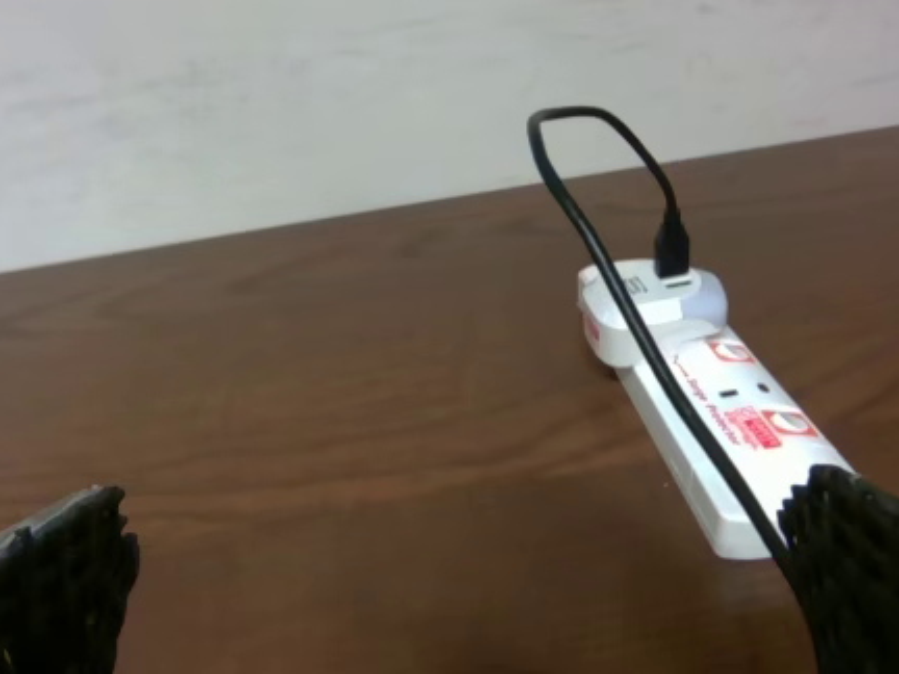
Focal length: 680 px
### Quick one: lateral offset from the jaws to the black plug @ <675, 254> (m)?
0.117 to the right

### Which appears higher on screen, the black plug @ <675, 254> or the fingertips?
the black plug @ <675, 254>

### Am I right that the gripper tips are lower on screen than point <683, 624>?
no

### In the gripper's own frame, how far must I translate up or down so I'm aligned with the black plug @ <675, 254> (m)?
0.051 down

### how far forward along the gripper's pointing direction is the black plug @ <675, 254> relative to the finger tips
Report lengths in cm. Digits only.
24.7

